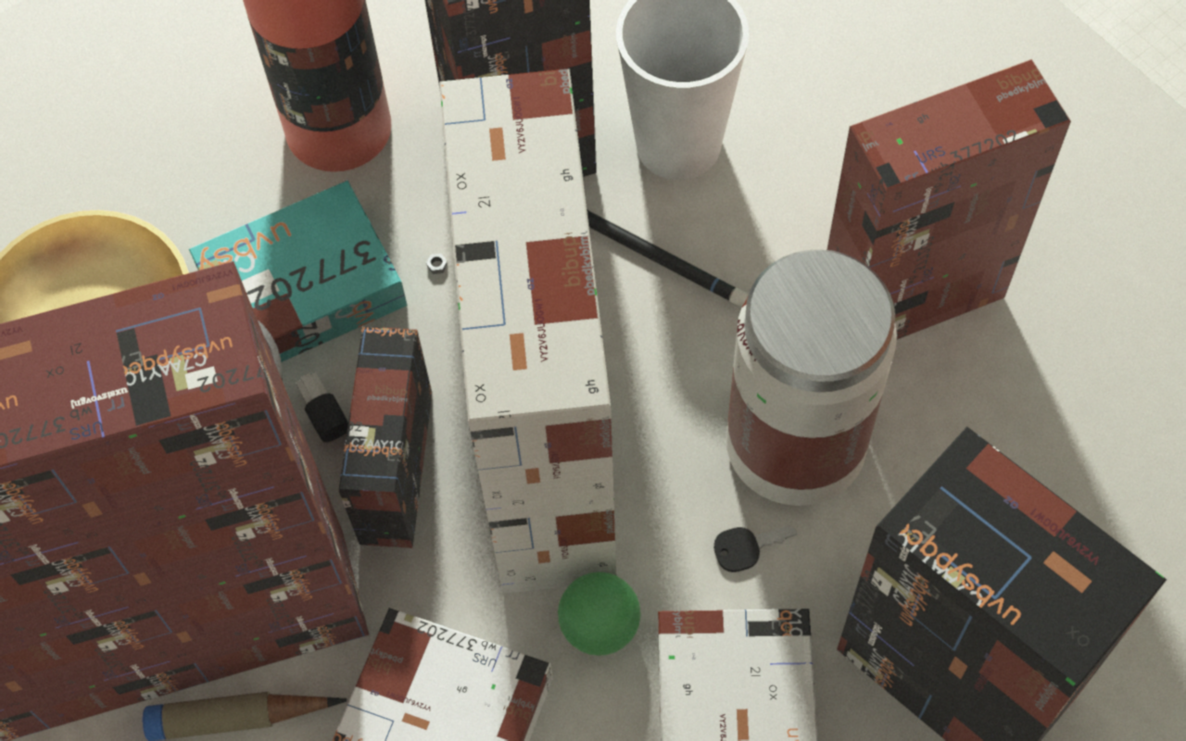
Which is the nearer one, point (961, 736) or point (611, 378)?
point (961, 736)

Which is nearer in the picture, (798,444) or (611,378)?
(798,444)

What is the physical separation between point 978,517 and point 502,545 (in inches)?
8.86

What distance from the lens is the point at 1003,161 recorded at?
32.88 inches

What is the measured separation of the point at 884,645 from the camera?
84.1 cm

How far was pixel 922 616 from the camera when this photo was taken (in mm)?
781

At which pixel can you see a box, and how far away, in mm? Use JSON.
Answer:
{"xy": [530, 327], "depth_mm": 743}

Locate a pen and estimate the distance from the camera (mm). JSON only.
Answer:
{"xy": [666, 259], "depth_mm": 985}

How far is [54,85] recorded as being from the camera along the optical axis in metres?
1.052

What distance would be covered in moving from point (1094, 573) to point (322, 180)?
1.602 feet

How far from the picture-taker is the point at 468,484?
939 mm

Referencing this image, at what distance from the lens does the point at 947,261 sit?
0.907 metres

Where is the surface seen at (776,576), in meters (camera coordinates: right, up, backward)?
(0.091, -0.102, -0.913)

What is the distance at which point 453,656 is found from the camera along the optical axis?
872mm

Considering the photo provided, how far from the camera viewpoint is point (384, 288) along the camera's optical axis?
3.145 feet

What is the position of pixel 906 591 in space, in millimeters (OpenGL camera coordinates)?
(132, -93, -773)

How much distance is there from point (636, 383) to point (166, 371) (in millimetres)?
349

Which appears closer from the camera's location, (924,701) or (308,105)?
(924,701)

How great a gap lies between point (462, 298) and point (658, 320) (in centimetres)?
24.4
